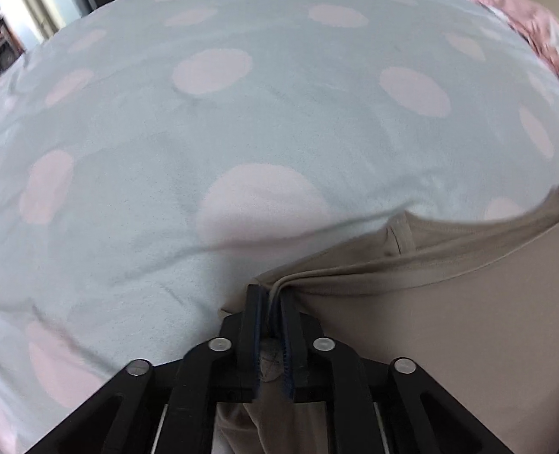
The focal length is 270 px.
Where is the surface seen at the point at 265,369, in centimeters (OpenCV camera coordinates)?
(-0.6, 6.7, 11.2)

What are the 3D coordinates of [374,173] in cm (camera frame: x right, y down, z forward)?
(5.8, -3.2, 15.1)

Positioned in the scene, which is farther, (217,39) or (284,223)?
(217,39)

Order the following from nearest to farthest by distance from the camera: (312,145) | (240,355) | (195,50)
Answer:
(240,355), (312,145), (195,50)

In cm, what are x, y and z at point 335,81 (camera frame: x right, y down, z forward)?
(4.6, -11.3, 18.3)

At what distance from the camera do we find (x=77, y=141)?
17.5cm

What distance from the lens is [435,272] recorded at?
0.13 meters

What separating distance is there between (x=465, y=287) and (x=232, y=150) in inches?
6.55

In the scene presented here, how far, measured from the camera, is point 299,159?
15.6 centimetres

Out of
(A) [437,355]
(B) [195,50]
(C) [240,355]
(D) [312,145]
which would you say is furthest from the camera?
(B) [195,50]

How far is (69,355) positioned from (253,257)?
136 mm

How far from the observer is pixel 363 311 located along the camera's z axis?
12.0 centimetres

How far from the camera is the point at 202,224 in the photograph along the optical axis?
14.2 cm

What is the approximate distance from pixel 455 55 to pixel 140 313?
0.39 meters

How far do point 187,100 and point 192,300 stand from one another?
0.15 meters

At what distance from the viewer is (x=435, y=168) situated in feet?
0.50

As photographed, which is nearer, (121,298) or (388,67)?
(121,298)

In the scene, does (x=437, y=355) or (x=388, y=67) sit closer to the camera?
(x=437, y=355)

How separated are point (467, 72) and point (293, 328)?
0.30 meters

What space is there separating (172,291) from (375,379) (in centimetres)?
10.7

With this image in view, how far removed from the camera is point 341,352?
73 millimetres

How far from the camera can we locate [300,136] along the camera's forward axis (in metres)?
0.16

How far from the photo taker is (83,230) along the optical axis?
143mm
